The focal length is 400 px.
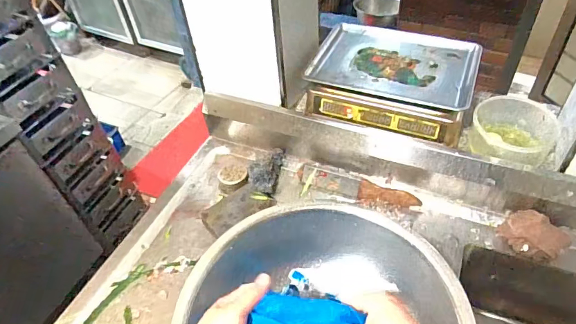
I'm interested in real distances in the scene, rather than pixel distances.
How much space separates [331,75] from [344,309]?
20.07 inches

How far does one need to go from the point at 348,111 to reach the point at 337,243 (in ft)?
0.98

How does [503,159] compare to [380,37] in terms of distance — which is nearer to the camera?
[503,159]

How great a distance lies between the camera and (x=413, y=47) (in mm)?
888

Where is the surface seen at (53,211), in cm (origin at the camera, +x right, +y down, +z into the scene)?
(-71.3, 15.2, 130.8)

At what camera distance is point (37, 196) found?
1250 millimetres

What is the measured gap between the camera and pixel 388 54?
874mm

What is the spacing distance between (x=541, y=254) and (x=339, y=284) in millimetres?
380

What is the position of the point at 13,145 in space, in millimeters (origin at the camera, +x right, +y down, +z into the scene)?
(-721, -45, 1139)

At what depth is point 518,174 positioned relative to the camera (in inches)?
27.52

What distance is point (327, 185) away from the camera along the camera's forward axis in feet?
2.81

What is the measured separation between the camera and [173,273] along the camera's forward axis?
765 mm

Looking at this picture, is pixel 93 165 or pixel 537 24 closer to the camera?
pixel 93 165

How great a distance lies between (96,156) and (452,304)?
4.504 feet

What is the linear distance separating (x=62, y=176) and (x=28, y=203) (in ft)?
0.69

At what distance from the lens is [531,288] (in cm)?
80.6

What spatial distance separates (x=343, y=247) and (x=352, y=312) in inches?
7.75

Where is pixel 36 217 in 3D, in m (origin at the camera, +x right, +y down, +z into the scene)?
(-0.733, 0.164, 1.256)

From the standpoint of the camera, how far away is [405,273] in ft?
1.99

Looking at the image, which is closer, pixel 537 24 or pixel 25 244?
pixel 25 244

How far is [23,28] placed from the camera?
46.50 inches

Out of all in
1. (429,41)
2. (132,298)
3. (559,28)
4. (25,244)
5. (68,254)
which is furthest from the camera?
(559,28)

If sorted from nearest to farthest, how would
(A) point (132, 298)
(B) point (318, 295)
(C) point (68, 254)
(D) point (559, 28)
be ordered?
(B) point (318, 295) → (A) point (132, 298) → (C) point (68, 254) → (D) point (559, 28)
